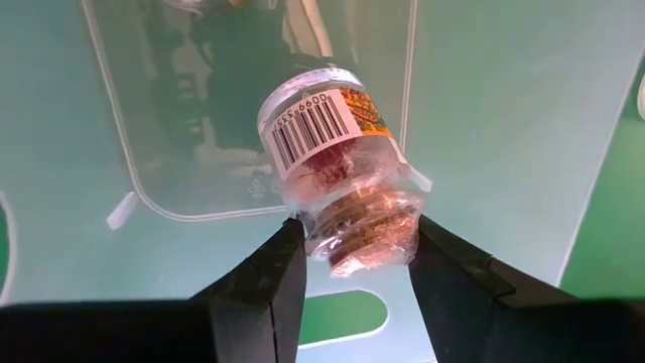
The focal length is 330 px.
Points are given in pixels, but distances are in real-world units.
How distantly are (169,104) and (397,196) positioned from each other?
0.093 meters

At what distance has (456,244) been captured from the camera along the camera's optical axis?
0.270 ft

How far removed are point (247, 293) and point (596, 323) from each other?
2.02 inches

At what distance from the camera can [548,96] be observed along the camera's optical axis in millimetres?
159

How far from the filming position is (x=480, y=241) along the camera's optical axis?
188 mm

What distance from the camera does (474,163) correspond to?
0.543 feet

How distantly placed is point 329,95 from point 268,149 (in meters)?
0.026

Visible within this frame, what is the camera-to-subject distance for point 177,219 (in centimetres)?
14.4

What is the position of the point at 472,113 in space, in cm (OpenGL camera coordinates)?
(7.2, 3.1, -15.4)

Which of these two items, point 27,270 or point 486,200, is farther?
point 486,200

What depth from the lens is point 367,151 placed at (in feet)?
0.303

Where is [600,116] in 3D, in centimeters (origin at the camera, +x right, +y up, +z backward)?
(14.7, 3.3, -17.0)

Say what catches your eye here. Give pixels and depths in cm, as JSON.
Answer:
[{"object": "spice jar", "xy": [338, 166], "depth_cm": 8.9}]

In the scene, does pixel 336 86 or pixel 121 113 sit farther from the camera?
pixel 121 113

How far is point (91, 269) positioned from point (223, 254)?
2.25 inches

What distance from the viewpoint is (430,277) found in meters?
0.084

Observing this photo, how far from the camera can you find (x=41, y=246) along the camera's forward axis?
0.446 ft

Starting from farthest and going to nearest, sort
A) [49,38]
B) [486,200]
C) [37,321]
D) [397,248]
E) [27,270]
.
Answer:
[486,200] → [27,270] → [49,38] → [397,248] → [37,321]
